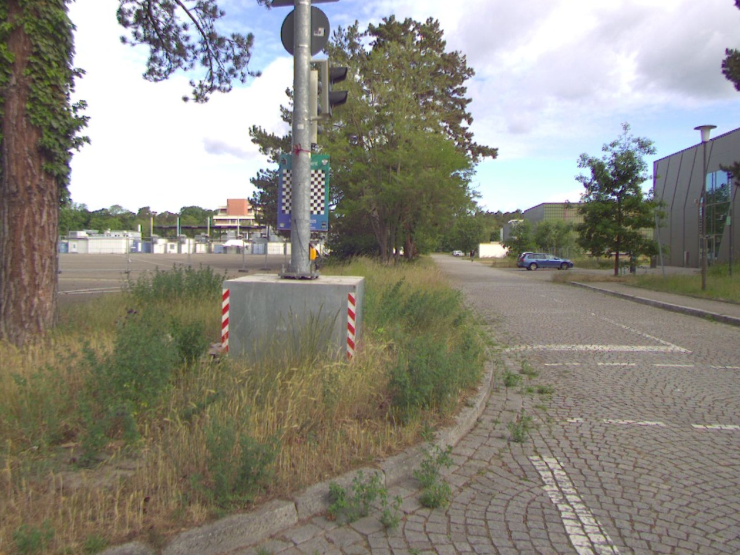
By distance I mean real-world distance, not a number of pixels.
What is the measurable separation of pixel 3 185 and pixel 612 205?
2878 centimetres

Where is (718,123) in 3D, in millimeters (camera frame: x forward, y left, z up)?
(19941, -11284, 4885)

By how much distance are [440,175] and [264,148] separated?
1707cm

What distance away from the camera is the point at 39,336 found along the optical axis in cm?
641

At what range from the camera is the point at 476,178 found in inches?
1518

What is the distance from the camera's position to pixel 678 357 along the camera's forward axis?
879 centimetres

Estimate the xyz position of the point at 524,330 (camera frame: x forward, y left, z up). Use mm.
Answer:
(11618, -2943, -974)

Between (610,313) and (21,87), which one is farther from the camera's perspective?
(610,313)

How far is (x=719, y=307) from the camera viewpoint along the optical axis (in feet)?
52.6

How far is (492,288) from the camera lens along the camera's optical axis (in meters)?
24.0

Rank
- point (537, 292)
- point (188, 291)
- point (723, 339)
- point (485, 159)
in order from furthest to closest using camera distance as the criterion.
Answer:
point (485, 159) → point (537, 292) → point (723, 339) → point (188, 291)

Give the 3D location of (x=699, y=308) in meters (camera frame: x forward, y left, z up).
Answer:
(16.23, -8.57, -0.75)

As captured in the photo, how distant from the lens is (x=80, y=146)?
266 inches

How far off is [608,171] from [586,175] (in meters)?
2.31

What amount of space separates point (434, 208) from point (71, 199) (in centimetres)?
3092

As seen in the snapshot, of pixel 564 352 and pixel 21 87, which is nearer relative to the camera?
pixel 21 87

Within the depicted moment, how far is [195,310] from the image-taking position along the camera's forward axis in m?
8.71

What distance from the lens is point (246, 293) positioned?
5.98 metres

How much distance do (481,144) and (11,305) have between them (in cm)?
4449

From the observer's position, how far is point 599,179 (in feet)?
102

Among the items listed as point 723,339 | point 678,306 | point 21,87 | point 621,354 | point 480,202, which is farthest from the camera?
point 480,202

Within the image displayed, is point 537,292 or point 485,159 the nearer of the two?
point 537,292

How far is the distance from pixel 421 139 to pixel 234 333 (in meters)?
28.7
